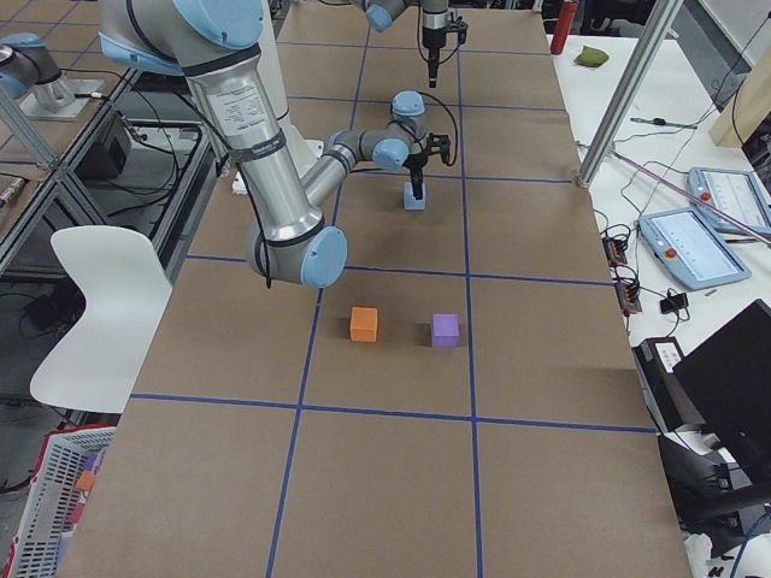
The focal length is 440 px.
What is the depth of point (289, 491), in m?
0.918
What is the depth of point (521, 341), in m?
1.120
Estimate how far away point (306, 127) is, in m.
1.616
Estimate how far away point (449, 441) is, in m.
0.977
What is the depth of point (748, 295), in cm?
132.4
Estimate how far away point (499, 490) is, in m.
0.920
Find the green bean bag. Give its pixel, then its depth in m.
(589, 55), 2.038 m
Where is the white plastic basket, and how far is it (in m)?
(46, 524), 1.505 m
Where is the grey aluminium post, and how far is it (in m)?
(633, 84), 1.136 m
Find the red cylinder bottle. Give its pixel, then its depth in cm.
(566, 18), 197.0 cm
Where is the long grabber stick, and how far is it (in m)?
(627, 160), 1.657 m
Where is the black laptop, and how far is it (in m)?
(725, 379), 0.875 m
